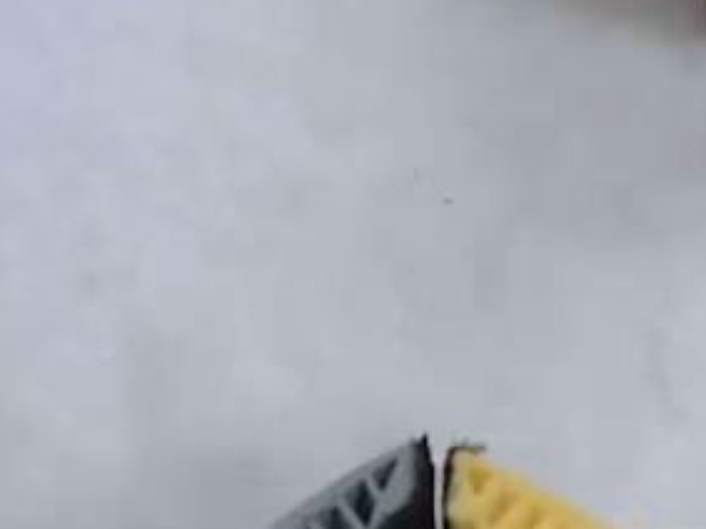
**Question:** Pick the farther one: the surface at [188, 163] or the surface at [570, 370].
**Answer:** the surface at [188, 163]

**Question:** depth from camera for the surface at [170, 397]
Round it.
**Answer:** 7 in

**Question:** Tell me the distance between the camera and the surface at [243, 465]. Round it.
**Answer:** 7 in

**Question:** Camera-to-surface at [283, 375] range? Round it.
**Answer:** 7 in

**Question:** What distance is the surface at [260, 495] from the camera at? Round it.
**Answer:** 7 in

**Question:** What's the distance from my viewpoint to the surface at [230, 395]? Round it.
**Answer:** 7 in

